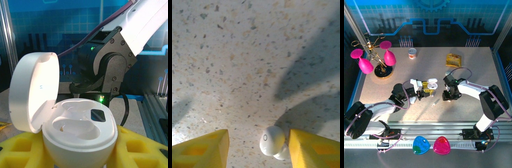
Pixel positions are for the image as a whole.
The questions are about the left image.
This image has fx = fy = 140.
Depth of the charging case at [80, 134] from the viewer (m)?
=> Around 0.066 m.
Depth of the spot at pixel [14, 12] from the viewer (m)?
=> Around 0.689 m.
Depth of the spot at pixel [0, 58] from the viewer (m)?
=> Around 0.704 m.
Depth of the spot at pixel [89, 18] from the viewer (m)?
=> Around 0.629 m.
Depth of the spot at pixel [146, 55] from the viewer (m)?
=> Around 0.630 m.
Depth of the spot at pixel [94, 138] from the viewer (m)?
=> Around 0.064 m.
